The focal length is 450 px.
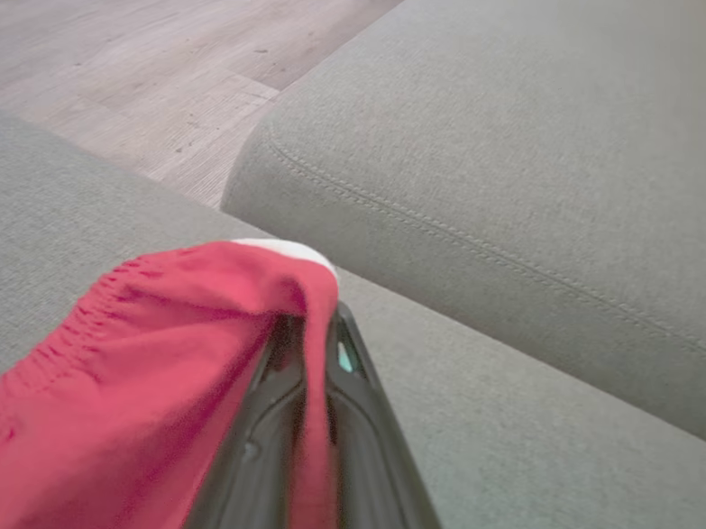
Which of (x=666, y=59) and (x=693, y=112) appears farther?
(x=666, y=59)

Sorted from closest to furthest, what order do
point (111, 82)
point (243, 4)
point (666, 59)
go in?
point (666, 59) → point (111, 82) → point (243, 4)

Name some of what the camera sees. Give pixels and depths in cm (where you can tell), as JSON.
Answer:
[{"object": "grey seat", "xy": [543, 145], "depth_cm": 37.9}, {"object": "red shorts", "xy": [137, 406]}]

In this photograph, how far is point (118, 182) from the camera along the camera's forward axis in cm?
26.2

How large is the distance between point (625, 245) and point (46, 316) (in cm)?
35.9

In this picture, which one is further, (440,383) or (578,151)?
(578,151)

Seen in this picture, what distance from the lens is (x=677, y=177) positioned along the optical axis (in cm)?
38.6

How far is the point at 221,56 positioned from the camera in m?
1.110

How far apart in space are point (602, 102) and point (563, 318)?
0.787 ft

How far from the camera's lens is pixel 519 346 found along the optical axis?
0.330 m

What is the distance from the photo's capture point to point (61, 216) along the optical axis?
0.720ft

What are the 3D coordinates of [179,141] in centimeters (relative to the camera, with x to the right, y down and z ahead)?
(-34.4, -24.4, 86.1)

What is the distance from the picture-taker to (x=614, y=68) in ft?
1.635

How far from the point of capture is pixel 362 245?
0.346 meters

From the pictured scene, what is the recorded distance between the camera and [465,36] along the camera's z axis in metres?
0.495

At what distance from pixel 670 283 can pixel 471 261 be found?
0.133 metres

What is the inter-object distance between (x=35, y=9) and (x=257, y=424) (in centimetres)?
151.0

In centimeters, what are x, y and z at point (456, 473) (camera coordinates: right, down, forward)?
(4.0, 8.1, 17.2)
